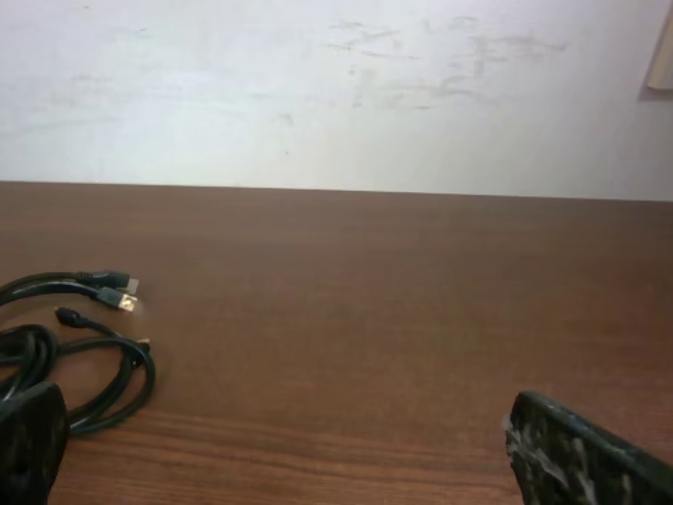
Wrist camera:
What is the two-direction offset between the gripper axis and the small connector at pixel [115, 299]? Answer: 15.3 cm to the left, then 13.0 cm down
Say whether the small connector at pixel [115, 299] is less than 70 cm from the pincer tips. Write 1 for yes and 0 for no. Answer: 1
